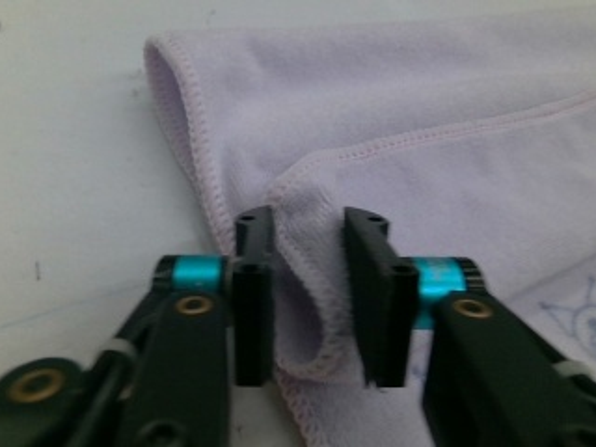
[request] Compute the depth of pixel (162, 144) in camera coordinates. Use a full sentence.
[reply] From where the picture was taken, pixel (162, 144) is about 12.9 cm away.
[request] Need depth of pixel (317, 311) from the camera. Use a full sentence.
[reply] Pixel (317, 311) sits 9.1 cm from the camera.
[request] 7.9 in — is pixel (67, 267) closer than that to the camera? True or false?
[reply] True
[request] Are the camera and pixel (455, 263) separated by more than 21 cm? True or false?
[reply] False
